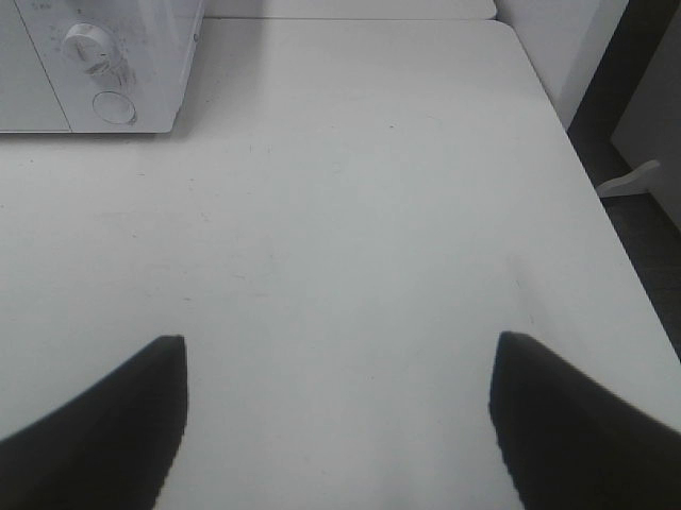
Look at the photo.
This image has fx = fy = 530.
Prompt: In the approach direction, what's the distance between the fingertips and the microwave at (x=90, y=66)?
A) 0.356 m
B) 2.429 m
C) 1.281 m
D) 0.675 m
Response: A)

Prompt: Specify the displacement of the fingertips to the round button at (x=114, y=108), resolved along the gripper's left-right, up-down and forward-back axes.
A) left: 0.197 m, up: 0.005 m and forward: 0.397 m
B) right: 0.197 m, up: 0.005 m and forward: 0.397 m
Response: A)

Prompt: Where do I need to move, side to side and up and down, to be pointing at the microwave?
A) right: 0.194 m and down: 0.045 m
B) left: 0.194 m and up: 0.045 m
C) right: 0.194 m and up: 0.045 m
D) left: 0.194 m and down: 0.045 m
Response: B)

